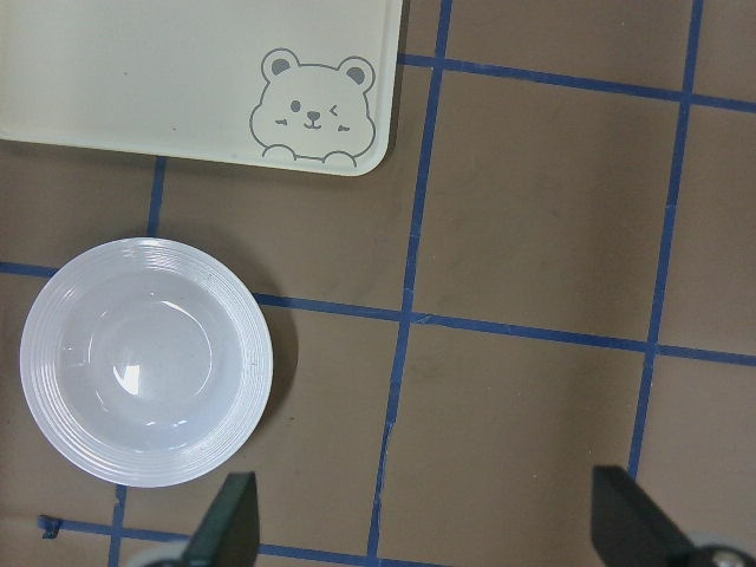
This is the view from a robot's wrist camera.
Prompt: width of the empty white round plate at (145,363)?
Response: roughly 8.7 in

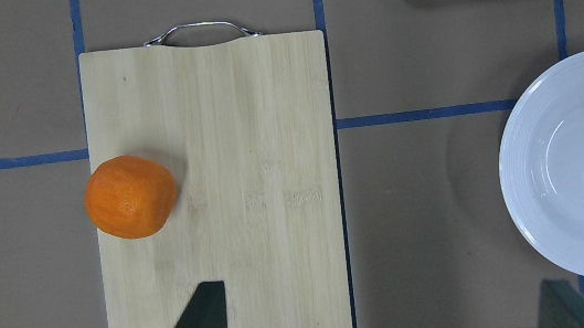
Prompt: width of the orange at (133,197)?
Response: roughly 3.0 in

